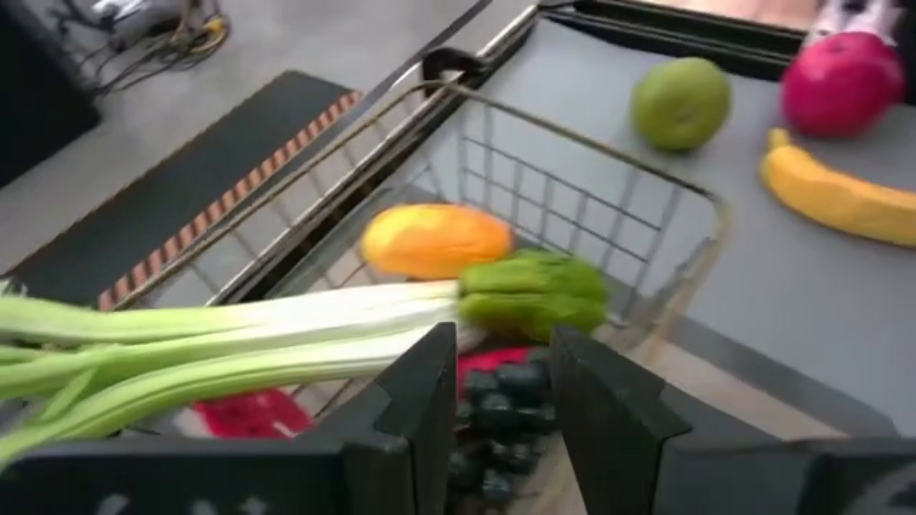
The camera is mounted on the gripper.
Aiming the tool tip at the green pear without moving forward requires 6.6 in right and 2.2 in up.
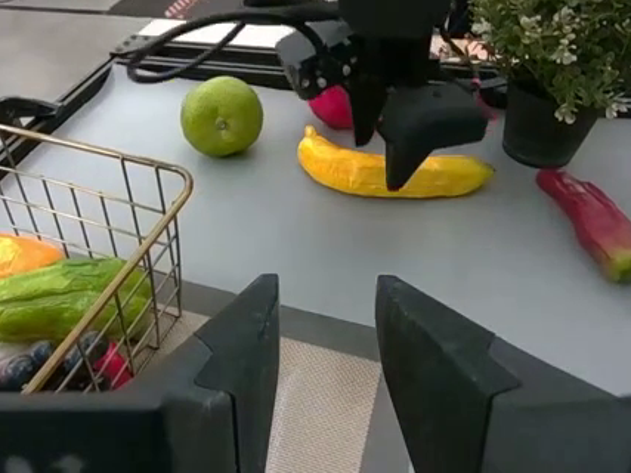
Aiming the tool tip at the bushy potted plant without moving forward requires 8.1 in right and 3.0 in up.
